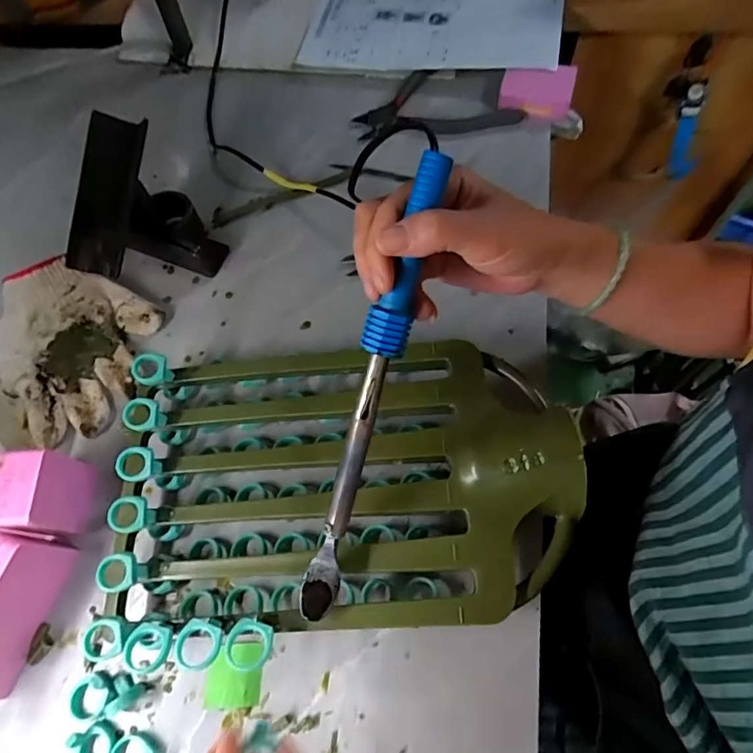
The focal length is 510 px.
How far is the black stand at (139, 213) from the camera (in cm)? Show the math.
Edge pixels: (112, 115), (112, 280)
Actual size ≈ 14.9 cm
Size in the image = 280 − 115 = 165 px
Distance from the camera = focal length × actual size ÷ size in the image = 510 × 14.9 ÷ 165 = 46.1 cm
